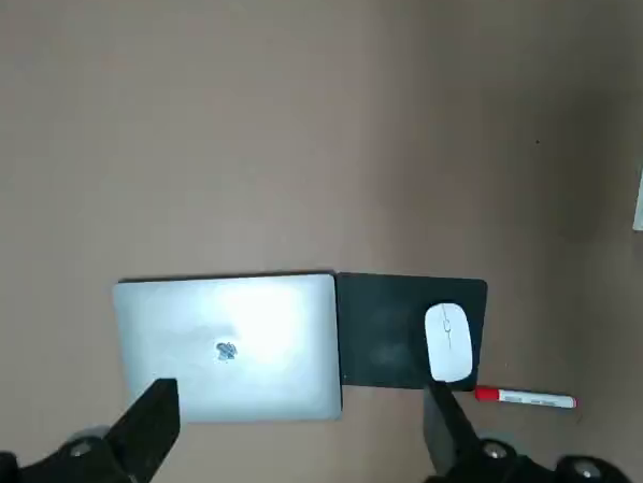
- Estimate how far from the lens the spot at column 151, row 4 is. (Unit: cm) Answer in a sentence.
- In camera coordinates, the spot at column 151, row 4 has a depth of 52.5 cm.
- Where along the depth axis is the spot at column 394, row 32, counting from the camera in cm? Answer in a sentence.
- Seen from the camera, the spot at column 394, row 32 lies at a depth of 51.9 cm.
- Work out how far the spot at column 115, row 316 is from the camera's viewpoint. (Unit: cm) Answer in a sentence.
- The camera is separated from the spot at column 115, row 316 by 58.5 cm.
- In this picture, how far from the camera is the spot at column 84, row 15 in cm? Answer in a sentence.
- In this image, the depth of the spot at column 84, row 15 is roughly 52.9 cm.
